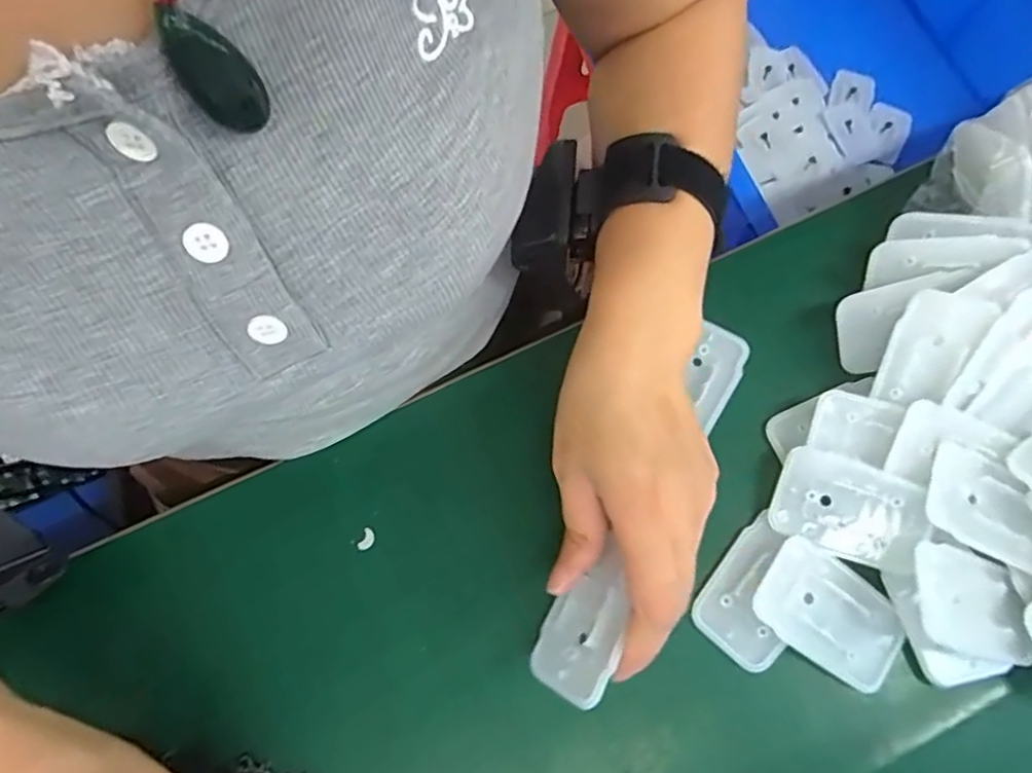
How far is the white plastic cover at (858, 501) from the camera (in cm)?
29.5
